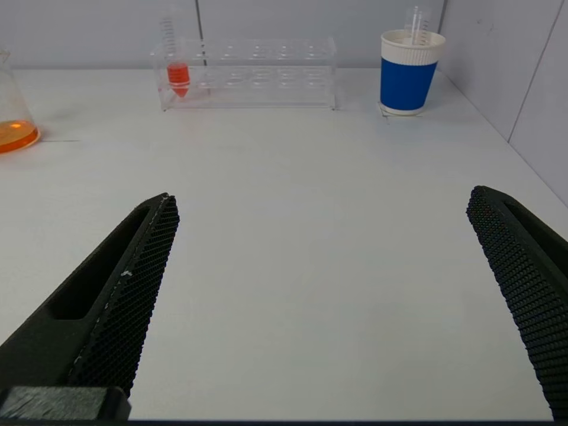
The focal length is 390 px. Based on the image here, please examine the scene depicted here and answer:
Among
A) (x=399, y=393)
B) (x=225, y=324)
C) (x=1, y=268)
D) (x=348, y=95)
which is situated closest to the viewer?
(x=399, y=393)

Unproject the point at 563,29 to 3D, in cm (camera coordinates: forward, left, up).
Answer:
(34.9, -25.9, 17.0)

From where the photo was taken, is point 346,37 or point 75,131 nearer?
point 75,131

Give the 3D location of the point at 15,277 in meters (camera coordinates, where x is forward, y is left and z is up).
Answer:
(0.292, 0.202, -0.048)

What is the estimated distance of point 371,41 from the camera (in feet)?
2.129

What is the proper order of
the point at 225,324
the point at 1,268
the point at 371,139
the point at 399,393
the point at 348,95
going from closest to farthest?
the point at 399,393 → the point at 225,324 → the point at 1,268 → the point at 371,139 → the point at 348,95

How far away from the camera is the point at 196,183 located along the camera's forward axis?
38.8cm

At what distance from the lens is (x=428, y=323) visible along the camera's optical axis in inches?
9.91

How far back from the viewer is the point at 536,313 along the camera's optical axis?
8.7 centimetres

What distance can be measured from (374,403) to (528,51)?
0.396 metres

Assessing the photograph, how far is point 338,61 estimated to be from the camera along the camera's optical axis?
2.200ft

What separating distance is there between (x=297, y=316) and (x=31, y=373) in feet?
0.672

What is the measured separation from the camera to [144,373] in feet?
0.752

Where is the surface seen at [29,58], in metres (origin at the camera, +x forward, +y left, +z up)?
(0.676, 0.439, 0.268)

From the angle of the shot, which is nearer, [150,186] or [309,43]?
[150,186]

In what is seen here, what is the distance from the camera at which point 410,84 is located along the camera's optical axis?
0.472 metres

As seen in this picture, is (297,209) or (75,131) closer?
(297,209)

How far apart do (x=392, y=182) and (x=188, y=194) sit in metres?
0.201

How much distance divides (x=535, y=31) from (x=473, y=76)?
5.60 inches

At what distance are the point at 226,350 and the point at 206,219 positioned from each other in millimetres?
135

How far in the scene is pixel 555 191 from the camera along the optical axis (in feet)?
1.196

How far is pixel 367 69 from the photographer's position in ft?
2.134

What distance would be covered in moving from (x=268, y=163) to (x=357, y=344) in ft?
0.752
